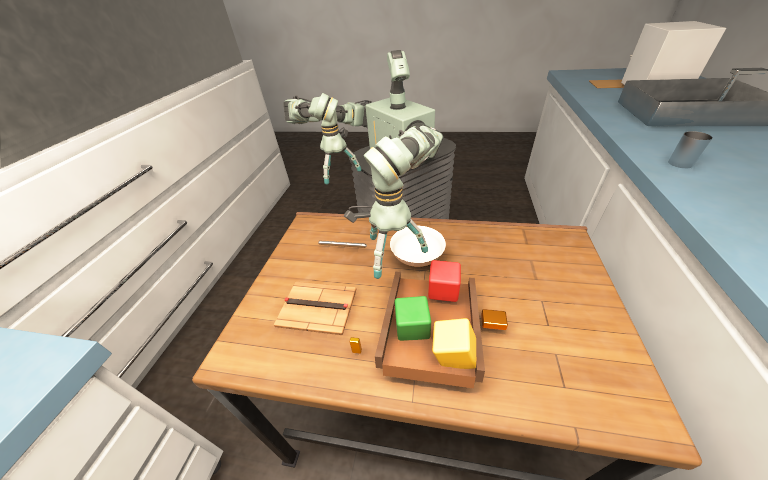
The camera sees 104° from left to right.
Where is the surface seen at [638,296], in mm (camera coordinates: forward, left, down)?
(1128, -948, 211)

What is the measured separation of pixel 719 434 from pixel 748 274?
0.421 m

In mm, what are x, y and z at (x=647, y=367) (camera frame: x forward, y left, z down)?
(697, -607, 294)

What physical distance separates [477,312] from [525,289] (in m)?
0.223

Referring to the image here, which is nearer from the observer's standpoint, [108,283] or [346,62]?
[108,283]

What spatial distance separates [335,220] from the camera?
1203mm

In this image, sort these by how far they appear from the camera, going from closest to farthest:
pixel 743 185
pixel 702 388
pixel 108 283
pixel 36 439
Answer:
pixel 36 439
pixel 702 388
pixel 743 185
pixel 108 283

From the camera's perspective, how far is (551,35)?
117.17 inches

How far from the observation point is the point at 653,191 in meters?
1.072

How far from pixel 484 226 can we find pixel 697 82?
1538 millimetres

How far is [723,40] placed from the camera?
2214 mm

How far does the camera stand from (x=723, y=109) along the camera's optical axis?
133.0cm

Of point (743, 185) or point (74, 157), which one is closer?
point (743, 185)

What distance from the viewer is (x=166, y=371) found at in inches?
63.96

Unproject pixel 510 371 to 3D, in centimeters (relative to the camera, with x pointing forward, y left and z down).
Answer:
(71.1, -29.7, 30.9)

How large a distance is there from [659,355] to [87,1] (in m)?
2.587

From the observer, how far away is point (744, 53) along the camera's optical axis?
2050mm

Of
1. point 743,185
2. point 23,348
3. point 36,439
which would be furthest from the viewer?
point 743,185

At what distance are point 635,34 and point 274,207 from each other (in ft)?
12.332

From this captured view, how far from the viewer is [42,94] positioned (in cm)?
115.3

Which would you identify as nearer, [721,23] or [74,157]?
[74,157]

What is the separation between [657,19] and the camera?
2770 mm

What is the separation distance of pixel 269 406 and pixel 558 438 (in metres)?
1.300
